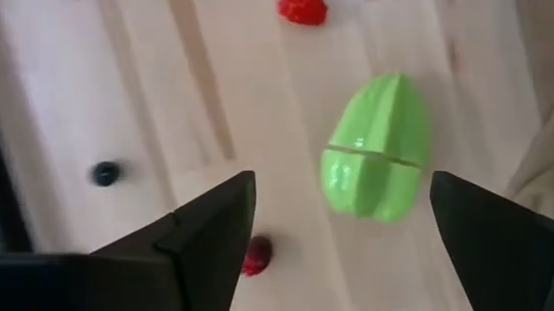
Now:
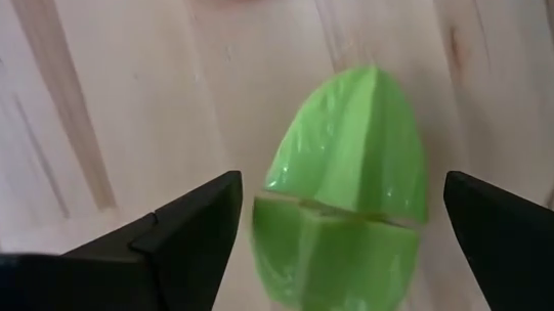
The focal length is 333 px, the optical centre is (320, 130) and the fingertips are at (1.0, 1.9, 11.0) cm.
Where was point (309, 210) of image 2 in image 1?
[357, 154]
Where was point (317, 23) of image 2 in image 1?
[361, 42]
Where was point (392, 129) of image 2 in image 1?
[406, 109]
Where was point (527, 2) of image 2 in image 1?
[507, 25]
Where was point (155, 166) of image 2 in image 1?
[260, 134]
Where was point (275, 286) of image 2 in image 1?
[337, 199]
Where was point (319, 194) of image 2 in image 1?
[363, 147]
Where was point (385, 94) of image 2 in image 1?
[402, 88]
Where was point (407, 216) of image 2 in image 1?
[413, 160]
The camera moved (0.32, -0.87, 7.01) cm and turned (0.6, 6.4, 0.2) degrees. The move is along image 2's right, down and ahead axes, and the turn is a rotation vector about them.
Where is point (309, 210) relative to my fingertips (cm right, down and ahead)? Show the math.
In image 1: (357, 154)
Lens distortion: small
With the camera's turn undone = (357, 154) rotated by (-0.6, -6.4, -0.2) degrees = (320, 157)
Parallax in y = 157 - 210 = -53 px
Pixels from centre = 157 - 130 = 27 px
Depth = (focal length · move down - pixels from centre · move ahead) / parallax = (333 · (-0.87) - 27 · 7.01) / (-53) = (-289.71 - 189.27) / (-53) = -478.98 / (-53) = 9.0 cm
Right of the camera = (x - centre x) · depth / focal length = (309 - 320) · 9.0 / 333 = -0.3 cm
Down from the camera = (y - centre y) · depth / focal length = (210 - 130) · 9.0 / 333 = 2.2 cm
From the fingertips = (right, down, depth) - fingertips = (-0.3, 2.2, 9.0) - (1.0, 1.9, 11.0) = (-1.3, 0.3, -2.0) cm
Between the fingers? yes
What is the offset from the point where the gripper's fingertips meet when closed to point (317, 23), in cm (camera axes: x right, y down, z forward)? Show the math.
In image 1: (361, 42)
Lens distortion: small
With the camera's turn undone = (361, 42) rotated by (-0.6, -6.4, -0.2) degrees = (323, 46)
Parallax in y = 46 - 23 = 23 px
Pixels from centre = 46 - 130 = -84 px
Depth = (focal length · move down - pixels from centre · move ahead) / parallax = (333 · (-0.87) - (-84) · 7.01) / 23 = (-289.71 - (-588.84)) / 23 = 299.13 / 23 = 13.0 cm
Right of the camera = (x - centre x) · depth / focal length = (317 - 320) · 13.0 / 333 = -0.1 cm
Down from the camera = (y - centre y) · depth / focal length = (23 - 130) · 13.0 / 333 = -4.2 cm
From the fingertips = (right, down, depth) - fingertips = (-0.1, -4.2, 13.0) - (1.0, 1.9, 11.0) = (-1.1, -6.1, 2.0) cm
Between the fingers? no
